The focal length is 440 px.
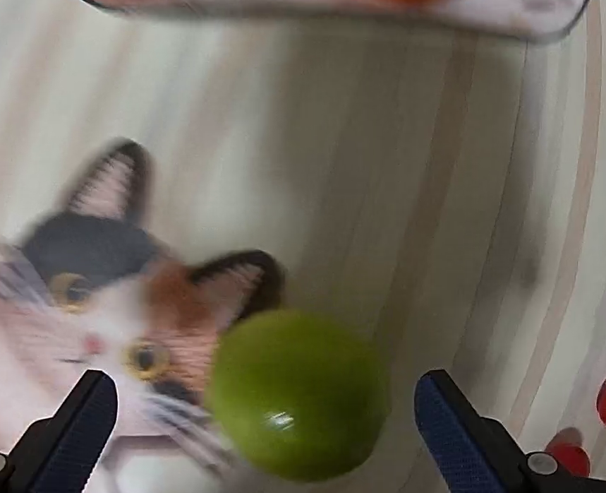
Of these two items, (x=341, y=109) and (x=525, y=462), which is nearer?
(x=525, y=462)

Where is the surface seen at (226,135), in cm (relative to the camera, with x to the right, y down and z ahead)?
(-2.9, -4.3, 16.1)

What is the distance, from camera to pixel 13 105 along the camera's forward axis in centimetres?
14.6

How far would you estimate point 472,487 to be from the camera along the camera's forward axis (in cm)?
7.7

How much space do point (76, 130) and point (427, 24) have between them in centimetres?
15.9

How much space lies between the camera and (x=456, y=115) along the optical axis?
0.575 feet

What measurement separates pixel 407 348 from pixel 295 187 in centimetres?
8.0

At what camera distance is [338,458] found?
12.1 centimetres

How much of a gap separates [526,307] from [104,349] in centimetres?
18.6

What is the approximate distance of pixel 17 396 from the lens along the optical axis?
0.147m

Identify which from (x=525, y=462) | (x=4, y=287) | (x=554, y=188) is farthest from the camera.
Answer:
(x=554, y=188)

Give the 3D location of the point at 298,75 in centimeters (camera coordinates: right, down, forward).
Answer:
(-0.1, -6.8, 16.5)

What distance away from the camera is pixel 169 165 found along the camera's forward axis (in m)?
0.158

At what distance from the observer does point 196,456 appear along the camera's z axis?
160mm

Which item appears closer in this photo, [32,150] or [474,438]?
[474,438]

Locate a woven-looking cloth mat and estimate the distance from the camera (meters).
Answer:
(367, 170), 0.169 meters

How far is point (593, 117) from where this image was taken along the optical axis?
0.189 m

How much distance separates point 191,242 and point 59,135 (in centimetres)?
7.1
